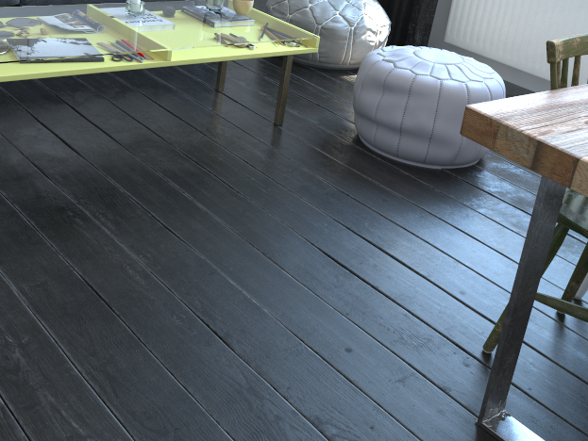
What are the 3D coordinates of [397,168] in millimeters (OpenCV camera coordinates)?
(398, -201, 3194)

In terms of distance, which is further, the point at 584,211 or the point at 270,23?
the point at 270,23

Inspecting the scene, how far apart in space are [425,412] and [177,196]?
3.71 feet

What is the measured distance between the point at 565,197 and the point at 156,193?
1298mm

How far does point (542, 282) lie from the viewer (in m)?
2.56

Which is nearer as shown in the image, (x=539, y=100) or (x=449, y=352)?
(x=539, y=100)

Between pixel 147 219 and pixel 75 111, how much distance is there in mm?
916

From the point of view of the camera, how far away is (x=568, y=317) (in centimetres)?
241

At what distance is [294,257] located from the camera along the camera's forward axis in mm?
2480

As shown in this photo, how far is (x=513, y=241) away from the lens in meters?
2.77

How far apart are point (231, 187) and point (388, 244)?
58 centimetres

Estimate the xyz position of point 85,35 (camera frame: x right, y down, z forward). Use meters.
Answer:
(-2.81, -2.47, 10.92)

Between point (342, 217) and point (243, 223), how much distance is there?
35 cm

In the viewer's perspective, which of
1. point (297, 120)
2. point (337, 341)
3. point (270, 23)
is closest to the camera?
point (337, 341)

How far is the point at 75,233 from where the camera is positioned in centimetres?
240

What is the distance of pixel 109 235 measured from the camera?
2.42 meters

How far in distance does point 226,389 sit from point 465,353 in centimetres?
64

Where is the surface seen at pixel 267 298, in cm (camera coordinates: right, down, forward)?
(-7, 20, 226)

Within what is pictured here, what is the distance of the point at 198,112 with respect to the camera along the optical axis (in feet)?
11.2

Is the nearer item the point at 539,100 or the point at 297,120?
the point at 539,100

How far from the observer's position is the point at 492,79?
3.22m

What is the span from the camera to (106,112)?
3262 mm

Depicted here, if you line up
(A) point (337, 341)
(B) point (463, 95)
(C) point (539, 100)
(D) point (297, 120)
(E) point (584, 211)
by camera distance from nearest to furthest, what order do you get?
(C) point (539, 100)
(E) point (584, 211)
(A) point (337, 341)
(B) point (463, 95)
(D) point (297, 120)
